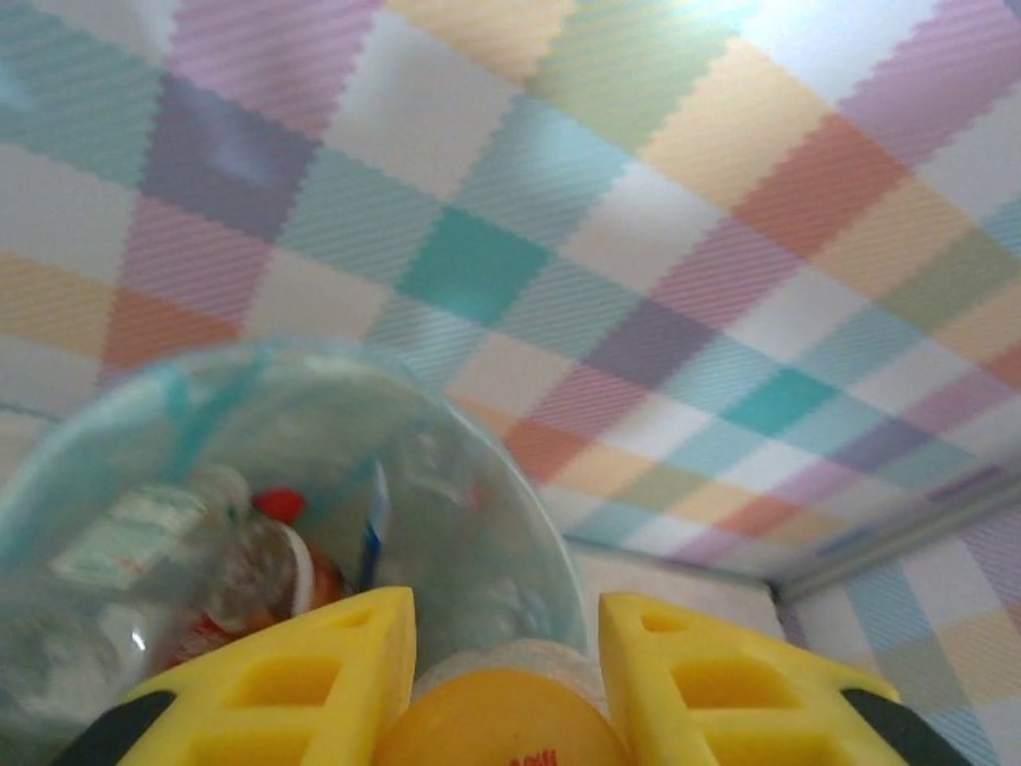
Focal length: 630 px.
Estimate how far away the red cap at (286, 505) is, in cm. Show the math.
True size ≈ 2.6 cm
Edges: (261, 493), (301, 513)
Apparent size = √((301 − 261)² + (513 − 493)²) = 45 px
Distance = focal length × true size ÷ apparent size = 630 × 2.6 ÷ 45 = 36.4 cm
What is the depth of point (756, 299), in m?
0.505
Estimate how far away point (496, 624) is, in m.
0.338
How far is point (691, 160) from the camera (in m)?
0.403
